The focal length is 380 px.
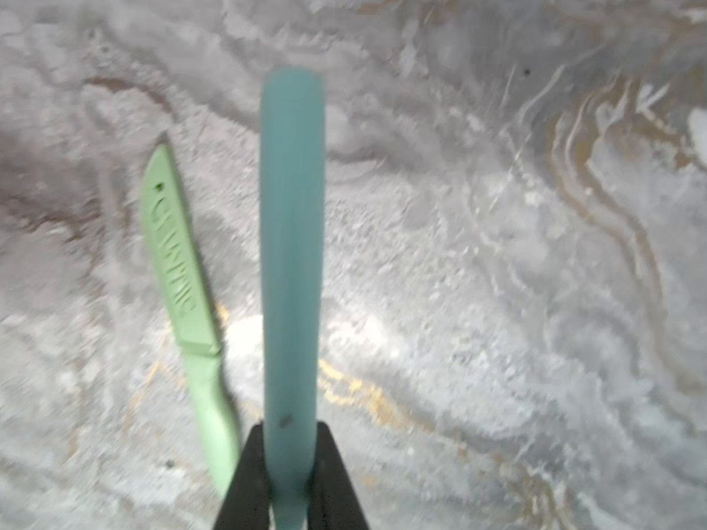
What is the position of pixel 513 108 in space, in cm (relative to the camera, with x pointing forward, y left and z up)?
(13.4, -5.3, 5.0)

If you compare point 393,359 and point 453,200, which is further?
point 393,359

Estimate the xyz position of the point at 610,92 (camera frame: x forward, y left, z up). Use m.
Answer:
(0.133, -0.082, 0.053)

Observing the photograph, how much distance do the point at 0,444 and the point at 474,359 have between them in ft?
0.848

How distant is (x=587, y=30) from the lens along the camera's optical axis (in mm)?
126

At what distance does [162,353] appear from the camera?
17.1 centimetres

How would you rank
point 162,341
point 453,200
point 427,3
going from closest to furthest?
point 427,3
point 453,200
point 162,341

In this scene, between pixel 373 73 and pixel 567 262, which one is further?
pixel 567 262

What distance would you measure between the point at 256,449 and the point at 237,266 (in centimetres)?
9.4

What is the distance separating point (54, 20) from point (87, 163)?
4.9 cm

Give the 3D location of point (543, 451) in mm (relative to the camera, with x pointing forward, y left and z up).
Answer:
(190, -82, -76)

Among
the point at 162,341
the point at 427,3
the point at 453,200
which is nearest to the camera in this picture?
the point at 427,3

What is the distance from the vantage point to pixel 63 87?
0.125m

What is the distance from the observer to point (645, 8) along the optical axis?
4.92 inches

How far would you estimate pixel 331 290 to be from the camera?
0.521 feet

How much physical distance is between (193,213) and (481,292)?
0.119 m

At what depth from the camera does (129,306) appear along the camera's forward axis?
161 millimetres

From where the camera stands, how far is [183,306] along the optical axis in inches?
6.10

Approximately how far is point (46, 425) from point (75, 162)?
14.2 centimetres

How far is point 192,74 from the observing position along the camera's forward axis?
125 millimetres

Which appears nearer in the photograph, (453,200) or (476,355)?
(453,200)

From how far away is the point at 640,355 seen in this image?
0.171 metres

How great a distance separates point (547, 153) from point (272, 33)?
10.3 cm
